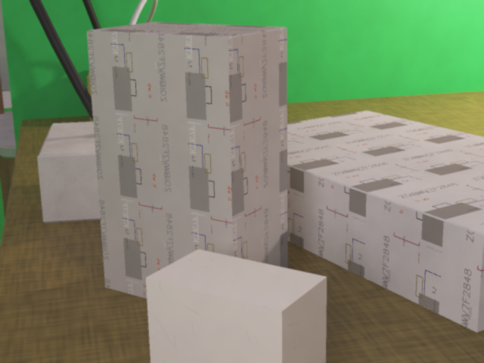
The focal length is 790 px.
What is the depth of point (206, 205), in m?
0.435
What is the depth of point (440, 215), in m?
0.442
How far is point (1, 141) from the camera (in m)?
1.746
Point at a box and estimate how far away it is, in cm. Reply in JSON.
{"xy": [189, 144], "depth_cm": 43.2}
